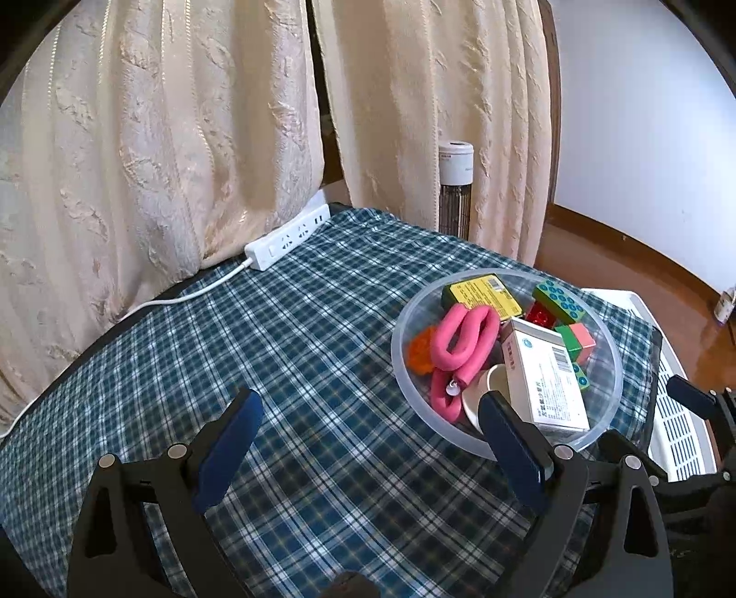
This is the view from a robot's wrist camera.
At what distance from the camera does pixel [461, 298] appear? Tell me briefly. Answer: Estimated at 269 mm.
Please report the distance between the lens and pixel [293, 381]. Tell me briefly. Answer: Roughly 262 mm from the viewpoint.
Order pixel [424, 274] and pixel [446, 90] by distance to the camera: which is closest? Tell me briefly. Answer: Pixel [424, 274] is closer.
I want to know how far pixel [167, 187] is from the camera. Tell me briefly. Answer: 298 mm.
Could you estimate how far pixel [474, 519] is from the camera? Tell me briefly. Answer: I'd say 149 mm.
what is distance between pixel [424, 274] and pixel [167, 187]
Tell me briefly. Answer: My estimate is 386 mm.
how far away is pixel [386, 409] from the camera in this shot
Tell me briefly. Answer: 231 mm.
